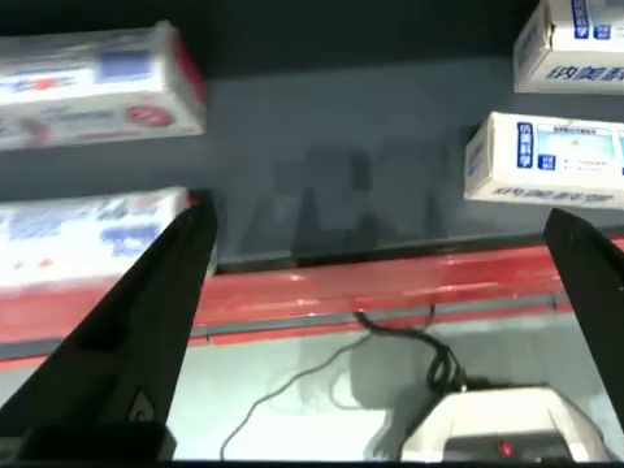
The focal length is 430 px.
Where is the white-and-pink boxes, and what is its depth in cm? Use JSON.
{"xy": [60, 85], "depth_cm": 24.6}
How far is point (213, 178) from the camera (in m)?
0.29
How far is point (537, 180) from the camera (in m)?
0.24
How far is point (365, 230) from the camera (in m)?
0.29
